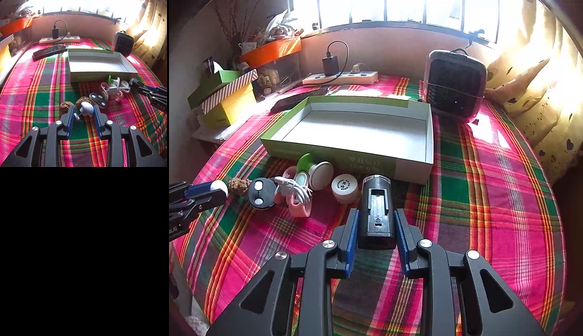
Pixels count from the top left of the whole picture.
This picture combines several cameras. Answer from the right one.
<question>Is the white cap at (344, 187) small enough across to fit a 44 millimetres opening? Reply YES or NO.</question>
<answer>YES</answer>
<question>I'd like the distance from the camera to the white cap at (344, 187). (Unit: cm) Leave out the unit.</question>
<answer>15.5</answer>
